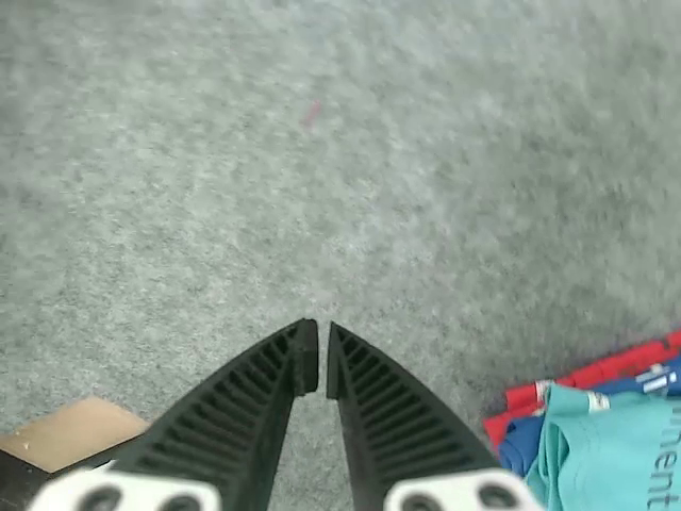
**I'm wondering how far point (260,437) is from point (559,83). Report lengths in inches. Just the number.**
8.4

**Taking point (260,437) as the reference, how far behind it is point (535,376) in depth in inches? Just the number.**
7.2

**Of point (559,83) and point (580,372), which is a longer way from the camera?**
point (580,372)

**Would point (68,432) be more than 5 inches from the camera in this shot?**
Yes

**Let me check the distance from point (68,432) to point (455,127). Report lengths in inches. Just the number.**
10.1

